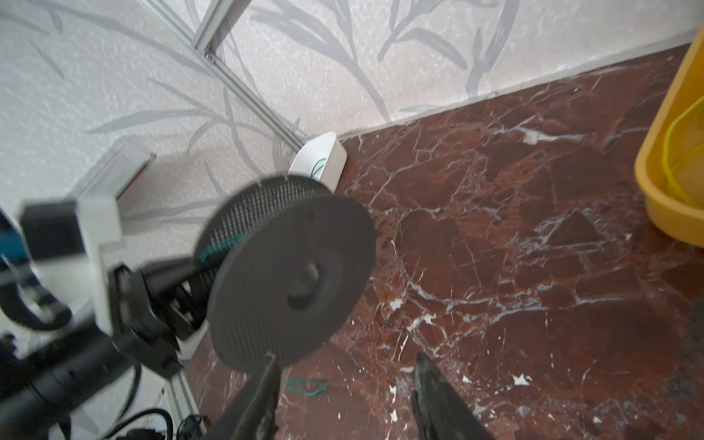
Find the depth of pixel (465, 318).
29 cm
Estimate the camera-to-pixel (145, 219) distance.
65 cm
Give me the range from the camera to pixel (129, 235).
63 cm
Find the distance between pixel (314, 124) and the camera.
79 cm
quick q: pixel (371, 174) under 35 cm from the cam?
No
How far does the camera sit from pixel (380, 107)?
62 cm
